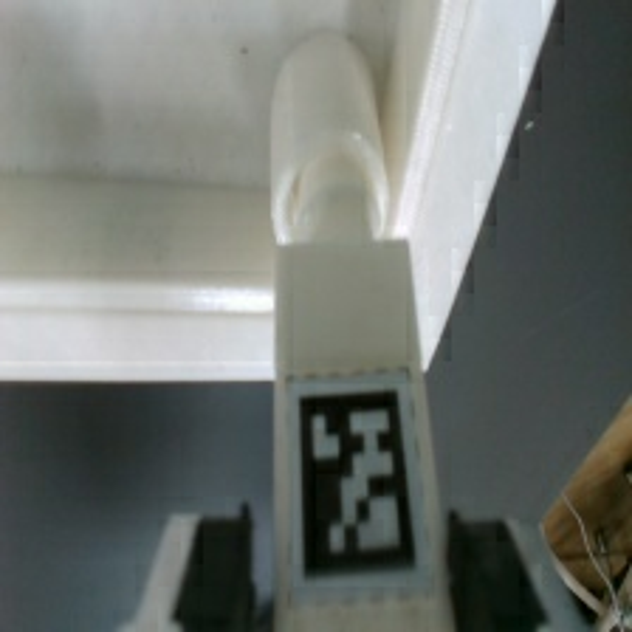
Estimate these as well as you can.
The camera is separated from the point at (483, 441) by 25.6 centimetres.
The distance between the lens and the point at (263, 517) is 27.1 centimetres.
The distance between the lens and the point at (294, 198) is 10.8 centimetres.
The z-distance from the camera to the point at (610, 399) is 24.9 centimetres.
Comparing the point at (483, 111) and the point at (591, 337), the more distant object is the point at (591, 337).
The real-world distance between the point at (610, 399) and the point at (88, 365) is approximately 25.9 centimetres.
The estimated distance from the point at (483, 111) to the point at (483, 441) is 16.5 centimetres.
